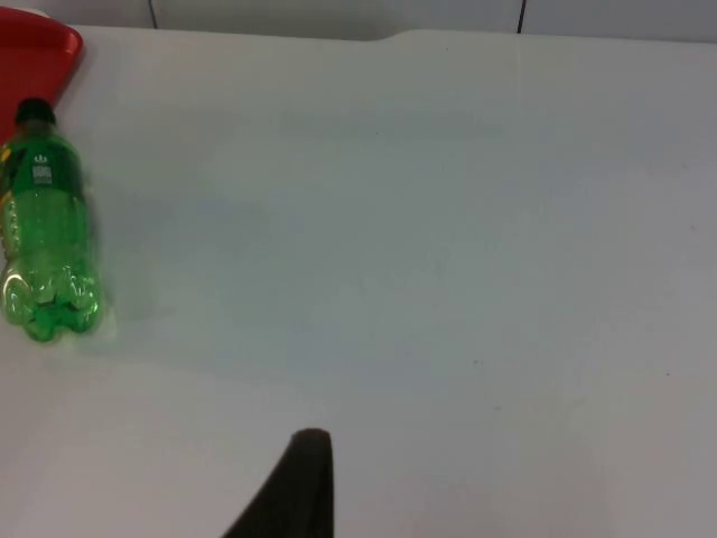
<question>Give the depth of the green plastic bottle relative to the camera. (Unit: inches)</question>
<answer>17.7 inches</answer>
